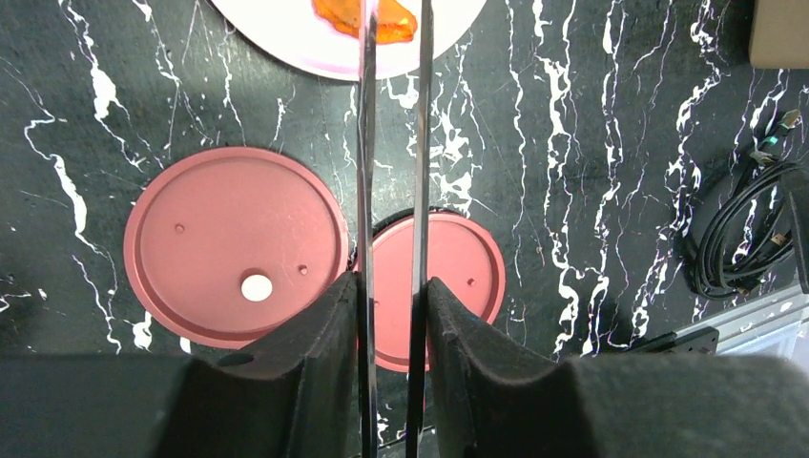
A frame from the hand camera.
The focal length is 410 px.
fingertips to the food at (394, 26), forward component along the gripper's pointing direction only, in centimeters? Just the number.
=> 18.9
